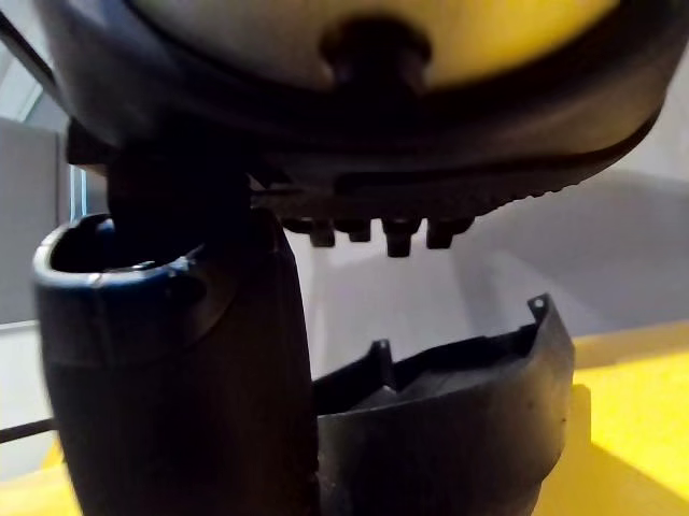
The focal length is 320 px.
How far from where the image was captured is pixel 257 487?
0.199 feet

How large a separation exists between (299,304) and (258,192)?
0.025m

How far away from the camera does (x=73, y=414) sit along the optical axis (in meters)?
0.053

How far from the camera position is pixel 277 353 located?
0.210 feet

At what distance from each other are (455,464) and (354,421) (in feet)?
0.100

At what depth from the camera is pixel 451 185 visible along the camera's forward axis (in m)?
0.067

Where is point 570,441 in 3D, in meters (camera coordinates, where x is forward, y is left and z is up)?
(0.122, -0.083, -0.067)

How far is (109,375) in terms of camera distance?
0.172 feet

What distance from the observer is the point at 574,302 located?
0.597 feet

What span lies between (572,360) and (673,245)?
0.384ft

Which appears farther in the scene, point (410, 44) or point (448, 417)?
point (448, 417)

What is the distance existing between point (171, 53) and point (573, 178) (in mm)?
76

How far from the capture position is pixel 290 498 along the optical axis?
0.067 m

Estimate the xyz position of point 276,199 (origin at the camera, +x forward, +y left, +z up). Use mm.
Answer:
(69, 16, 14)

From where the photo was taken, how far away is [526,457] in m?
0.094

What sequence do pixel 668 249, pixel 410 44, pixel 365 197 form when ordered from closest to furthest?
pixel 410 44
pixel 365 197
pixel 668 249

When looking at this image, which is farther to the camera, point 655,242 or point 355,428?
point 655,242

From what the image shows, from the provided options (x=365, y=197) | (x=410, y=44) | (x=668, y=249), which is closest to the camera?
(x=410, y=44)

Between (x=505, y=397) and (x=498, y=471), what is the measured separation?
0.021 m

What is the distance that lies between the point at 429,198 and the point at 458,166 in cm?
1.2

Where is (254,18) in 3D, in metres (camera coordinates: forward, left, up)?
(0.045, 0.014, 0.034)

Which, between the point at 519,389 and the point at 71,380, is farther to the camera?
the point at 519,389

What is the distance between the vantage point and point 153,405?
5.4 cm
